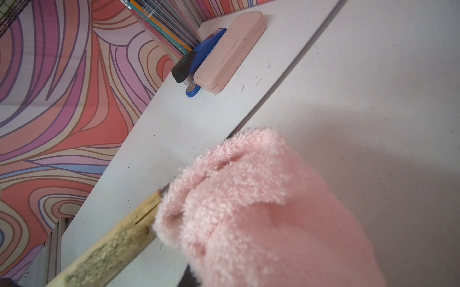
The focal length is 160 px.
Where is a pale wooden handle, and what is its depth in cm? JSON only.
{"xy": [96, 267], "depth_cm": 8.9}
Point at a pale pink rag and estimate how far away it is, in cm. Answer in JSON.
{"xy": [245, 201], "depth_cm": 5.9}
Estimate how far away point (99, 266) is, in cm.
8.9
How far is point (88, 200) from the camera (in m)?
0.425
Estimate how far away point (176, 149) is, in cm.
31.2
